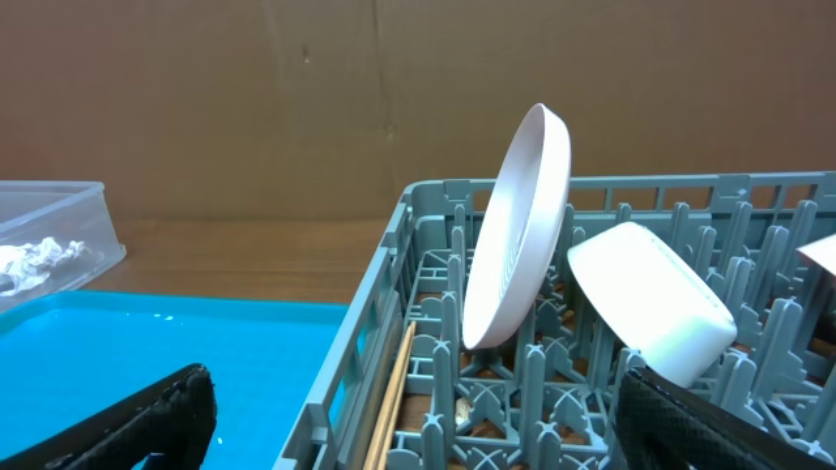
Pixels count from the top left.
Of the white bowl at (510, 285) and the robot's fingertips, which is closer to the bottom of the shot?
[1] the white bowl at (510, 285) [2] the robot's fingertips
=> 2
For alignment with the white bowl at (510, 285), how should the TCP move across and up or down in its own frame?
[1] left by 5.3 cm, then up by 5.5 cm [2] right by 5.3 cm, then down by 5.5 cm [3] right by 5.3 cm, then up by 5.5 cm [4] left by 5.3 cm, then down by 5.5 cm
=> 2
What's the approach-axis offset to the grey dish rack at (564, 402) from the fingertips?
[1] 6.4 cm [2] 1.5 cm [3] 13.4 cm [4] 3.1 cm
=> 3
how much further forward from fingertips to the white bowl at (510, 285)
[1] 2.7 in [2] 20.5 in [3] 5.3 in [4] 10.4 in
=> 3
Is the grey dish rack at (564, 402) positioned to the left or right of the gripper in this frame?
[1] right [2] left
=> 1
